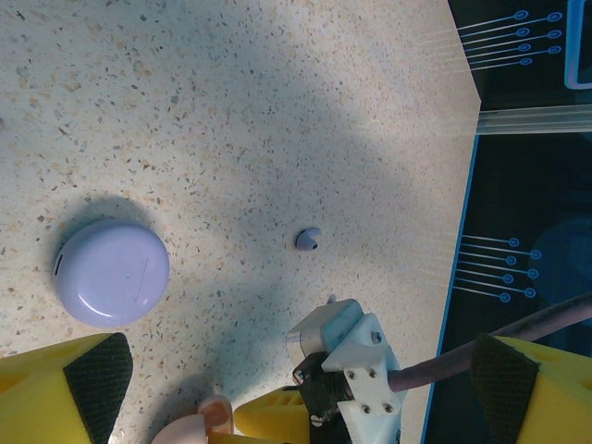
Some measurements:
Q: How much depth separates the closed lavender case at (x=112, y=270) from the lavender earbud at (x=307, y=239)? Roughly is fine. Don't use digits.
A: One hundred thirty-two millimetres
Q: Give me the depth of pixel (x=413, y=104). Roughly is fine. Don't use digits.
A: Four hundred fifty-two millimetres
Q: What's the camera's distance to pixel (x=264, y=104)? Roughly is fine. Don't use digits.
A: Two hundred forty-four millimetres
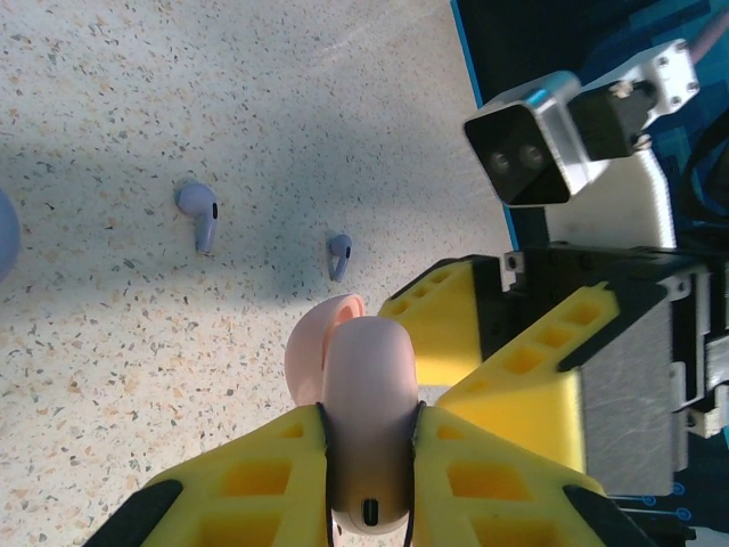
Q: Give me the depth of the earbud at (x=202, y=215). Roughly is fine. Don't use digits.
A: Two hundred eight millimetres
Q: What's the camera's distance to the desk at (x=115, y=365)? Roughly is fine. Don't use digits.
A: One hundred seventy-one millimetres
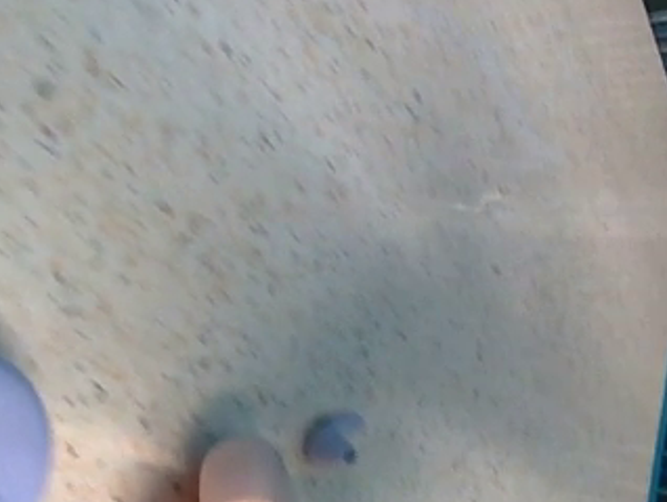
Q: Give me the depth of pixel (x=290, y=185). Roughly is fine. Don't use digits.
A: Two hundred sixty-six millimetres
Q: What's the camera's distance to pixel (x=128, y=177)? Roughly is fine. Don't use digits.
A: Two hundred thirteen millimetres
